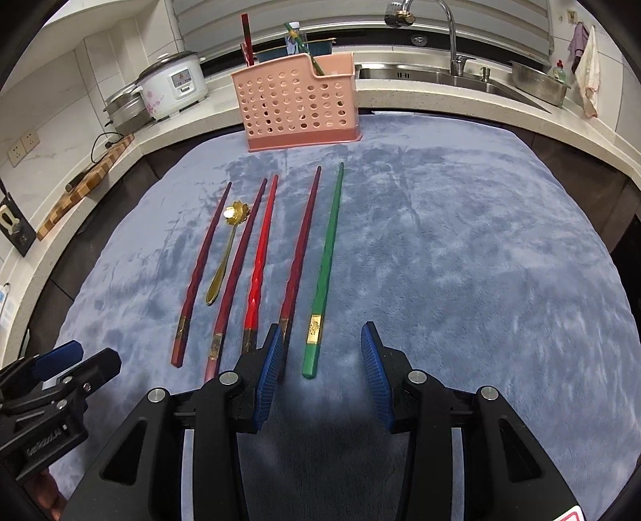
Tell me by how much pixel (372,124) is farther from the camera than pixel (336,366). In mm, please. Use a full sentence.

Behind pixel (336,366), at a greater camera distance, sits pixel (372,124), by 219 millimetres.

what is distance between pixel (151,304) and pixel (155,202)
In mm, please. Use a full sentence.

Pixel (151,304) and pixel (155,202) are 221 millimetres apart.

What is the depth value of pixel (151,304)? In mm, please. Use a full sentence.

From where the picture was taken, pixel (151,304) is about 192 millimetres away.

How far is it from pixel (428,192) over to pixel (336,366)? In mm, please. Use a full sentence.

The segment joining pixel (428,192) and pixel (336,366) has a length of 180 millimetres.

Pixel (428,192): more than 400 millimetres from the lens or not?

No

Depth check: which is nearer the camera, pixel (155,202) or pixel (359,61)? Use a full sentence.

Between pixel (155,202) and pixel (359,61), the one more in the foreground is pixel (155,202).

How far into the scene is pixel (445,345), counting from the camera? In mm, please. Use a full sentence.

Pixel (445,345) sits 132 millimetres from the camera.

